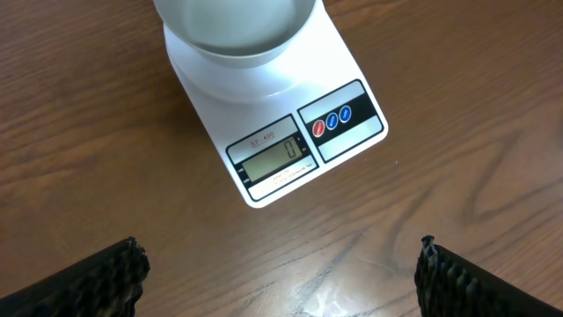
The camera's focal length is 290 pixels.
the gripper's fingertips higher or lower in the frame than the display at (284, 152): lower
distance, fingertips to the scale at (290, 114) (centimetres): 18
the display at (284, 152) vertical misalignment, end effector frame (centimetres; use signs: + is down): 4
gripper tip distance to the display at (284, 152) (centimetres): 17
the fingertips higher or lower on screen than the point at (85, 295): higher
